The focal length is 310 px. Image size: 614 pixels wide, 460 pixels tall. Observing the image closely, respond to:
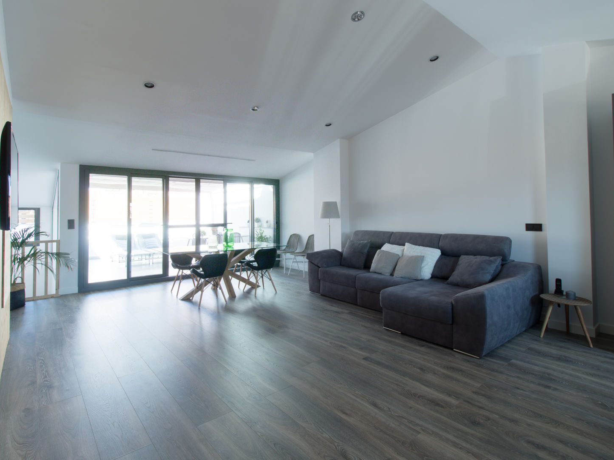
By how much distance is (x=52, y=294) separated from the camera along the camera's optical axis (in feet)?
17.0

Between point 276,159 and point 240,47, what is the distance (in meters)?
3.65

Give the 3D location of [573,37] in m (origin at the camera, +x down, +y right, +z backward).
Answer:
(-1.92, 2.66, -3.09)

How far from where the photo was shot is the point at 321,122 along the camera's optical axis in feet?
16.4

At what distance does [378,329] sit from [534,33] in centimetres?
344

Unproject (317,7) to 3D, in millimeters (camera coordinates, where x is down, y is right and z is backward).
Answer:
(-1952, 96, -2741)

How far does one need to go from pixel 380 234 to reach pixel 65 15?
436 centimetres

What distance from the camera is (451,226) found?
4341 mm

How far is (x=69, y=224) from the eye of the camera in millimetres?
5303

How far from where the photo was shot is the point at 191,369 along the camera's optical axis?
2.54 meters

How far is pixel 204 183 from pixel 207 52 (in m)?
4.19

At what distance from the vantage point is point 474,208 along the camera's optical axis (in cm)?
410

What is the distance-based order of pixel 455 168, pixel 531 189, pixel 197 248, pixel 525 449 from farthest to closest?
pixel 197 248
pixel 455 168
pixel 531 189
pixel 525 449

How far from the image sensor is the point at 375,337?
3155 millimetres

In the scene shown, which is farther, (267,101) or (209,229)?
(209,229)

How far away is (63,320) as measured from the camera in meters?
3.87

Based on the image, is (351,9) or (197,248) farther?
(197,248)

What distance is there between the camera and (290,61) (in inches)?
133

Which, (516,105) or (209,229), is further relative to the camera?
(209,229)

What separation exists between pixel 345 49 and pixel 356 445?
3483mm

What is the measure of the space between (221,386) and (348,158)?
4.64 meters

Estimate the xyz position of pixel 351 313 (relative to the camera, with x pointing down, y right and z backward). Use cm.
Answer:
(107, 57, -400)

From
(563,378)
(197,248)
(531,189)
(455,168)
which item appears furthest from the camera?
(197,248)
